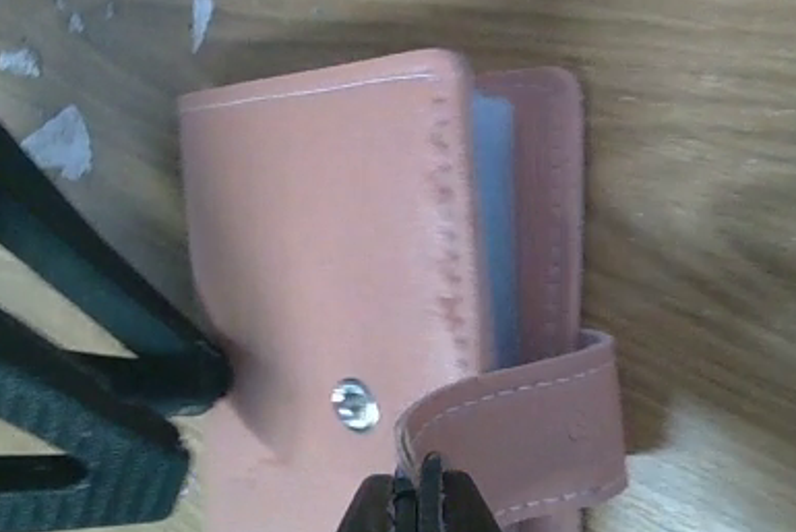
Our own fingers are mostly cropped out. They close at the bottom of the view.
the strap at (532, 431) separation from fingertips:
2.1 centimeters
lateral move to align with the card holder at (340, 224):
Left: 1.2 centimeters
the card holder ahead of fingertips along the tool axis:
4.0 centimeters
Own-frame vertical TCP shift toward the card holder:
Up
